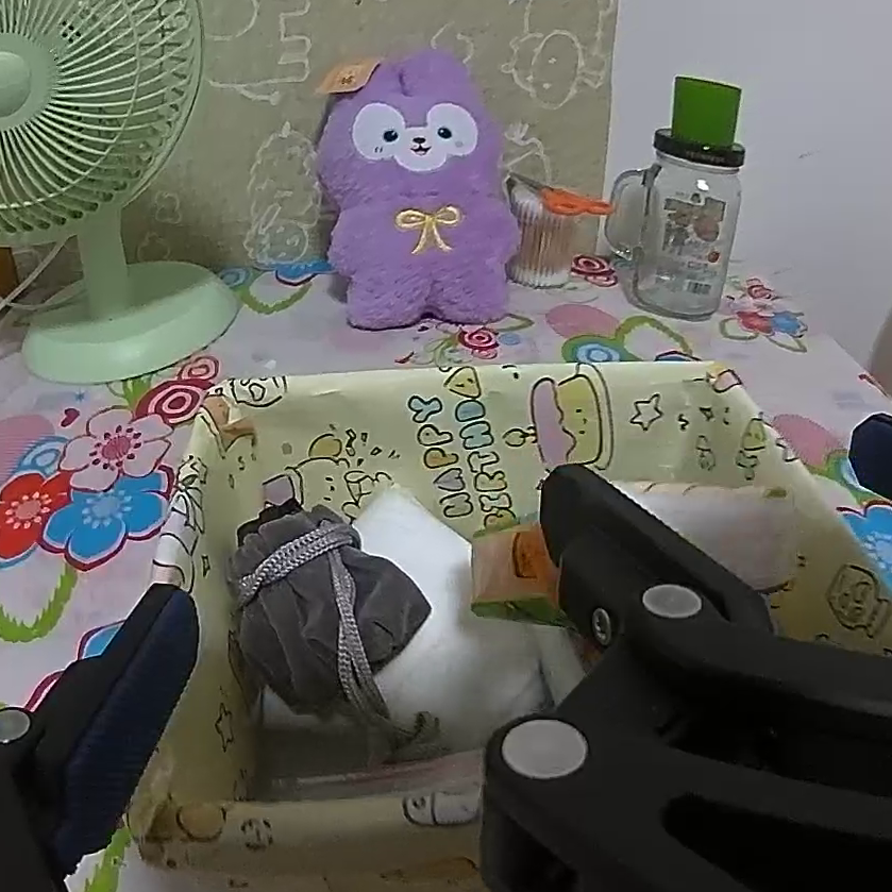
(1) Picture-wise, does getting the cotton-swab jar to the grey drawstring pouch require moving it down or up?
Options: up | down
Solution: down
(2) quick one: does the yellow cartoon-print fabric basket at (500, 418) move right or left to get to the grey drawstring pouch?
Options: left | right
Solution: left
(3) To bring the purple plush toy to the green desk fan, is the motion to the right or to the left in the image?
Options: right | left
Solution: left
(4) Hey, can you tell me whether the grey drawstring pouch is closer to the camera or farther from it than the green desk fan?
Options: farther | closer
Solution: closer
(5) Is the purple plush toy slimmer than 10 in?
Options: Yes | No
Solution: Yes
(6) To reach where the purple plush toy sits, must the grey drawstring pouch move closer to the camera or farther from the camera?
Options: farther | closer
Solution: farther
